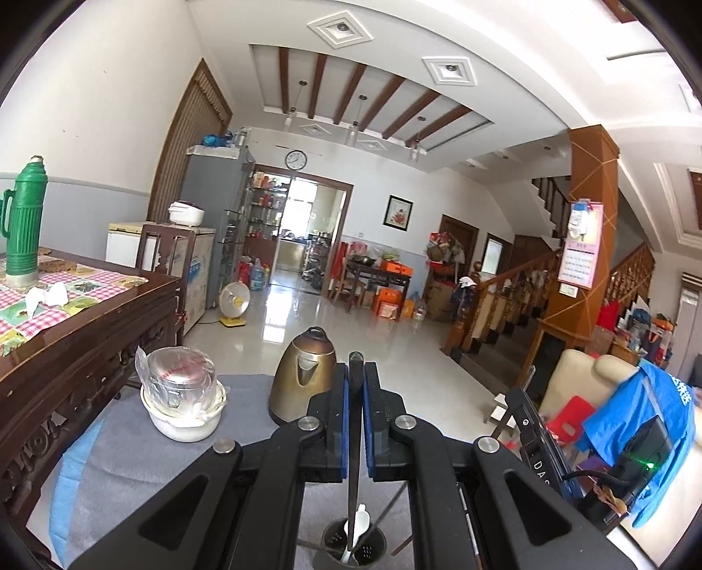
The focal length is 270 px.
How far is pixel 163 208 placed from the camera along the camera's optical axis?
2064 mm

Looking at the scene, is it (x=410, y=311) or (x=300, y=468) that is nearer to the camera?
(x=300, y=468)

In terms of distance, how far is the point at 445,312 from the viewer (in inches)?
187.97

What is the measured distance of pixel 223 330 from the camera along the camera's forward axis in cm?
227.8

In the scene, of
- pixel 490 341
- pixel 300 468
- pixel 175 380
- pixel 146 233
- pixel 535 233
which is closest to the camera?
pixel 300 468

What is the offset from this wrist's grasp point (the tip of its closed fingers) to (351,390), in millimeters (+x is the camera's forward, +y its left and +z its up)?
(-25, -1, -1)

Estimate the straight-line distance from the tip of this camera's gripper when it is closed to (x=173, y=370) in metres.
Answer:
0.407

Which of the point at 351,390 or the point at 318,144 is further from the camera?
the point at 318,144

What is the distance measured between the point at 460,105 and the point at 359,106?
1.285 m

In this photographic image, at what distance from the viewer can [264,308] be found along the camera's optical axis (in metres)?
3.241

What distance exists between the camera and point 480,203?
4866 millimetres

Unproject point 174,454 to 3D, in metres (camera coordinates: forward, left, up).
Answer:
(0.360, 0.325, -0.282)

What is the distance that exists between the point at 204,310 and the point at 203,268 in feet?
1.536

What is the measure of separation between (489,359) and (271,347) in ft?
7.691

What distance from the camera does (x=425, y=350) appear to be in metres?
3.149

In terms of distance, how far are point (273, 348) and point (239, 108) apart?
3.442 m

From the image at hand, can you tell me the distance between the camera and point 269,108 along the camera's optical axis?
3.057 metres

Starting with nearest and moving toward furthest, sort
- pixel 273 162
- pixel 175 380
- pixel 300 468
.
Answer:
pixel 300 468, pixel 175 380, pixel 273 162

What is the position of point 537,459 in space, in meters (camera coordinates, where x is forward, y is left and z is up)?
(0.111, -0.111, -0.094)

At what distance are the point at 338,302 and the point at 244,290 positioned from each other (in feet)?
7.203

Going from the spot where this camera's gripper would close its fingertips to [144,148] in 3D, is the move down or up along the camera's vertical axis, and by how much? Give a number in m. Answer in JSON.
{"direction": "up", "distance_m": 1.228}

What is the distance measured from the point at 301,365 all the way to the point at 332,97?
11.174ft

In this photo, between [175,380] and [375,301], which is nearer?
[175,380]

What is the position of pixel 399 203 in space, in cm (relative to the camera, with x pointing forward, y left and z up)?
(459.8, -89.2, 177.3)

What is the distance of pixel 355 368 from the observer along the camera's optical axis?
11.2cm

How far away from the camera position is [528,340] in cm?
277.8

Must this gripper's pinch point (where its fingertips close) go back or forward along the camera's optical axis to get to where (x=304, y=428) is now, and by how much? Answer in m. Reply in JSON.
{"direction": "back", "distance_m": 0.055}
